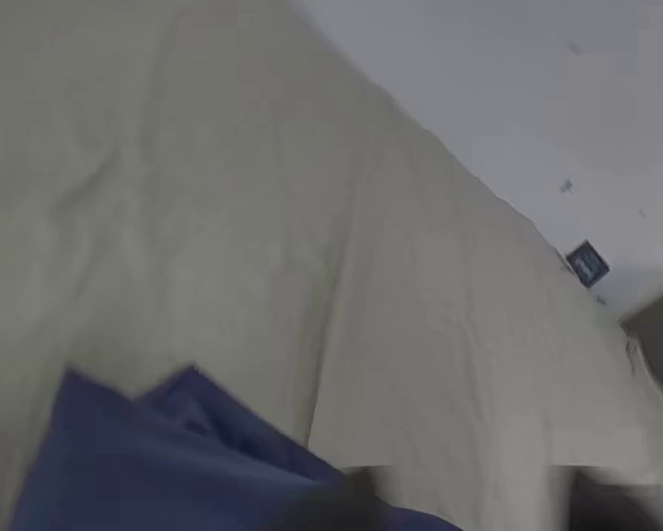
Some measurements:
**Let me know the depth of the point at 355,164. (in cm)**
57.9cm

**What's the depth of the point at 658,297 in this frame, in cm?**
124.6cm

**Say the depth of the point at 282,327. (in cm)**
31.4cm

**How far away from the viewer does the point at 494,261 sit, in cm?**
77.6cm

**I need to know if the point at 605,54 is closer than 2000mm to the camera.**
Yep

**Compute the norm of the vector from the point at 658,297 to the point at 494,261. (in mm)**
1038mm

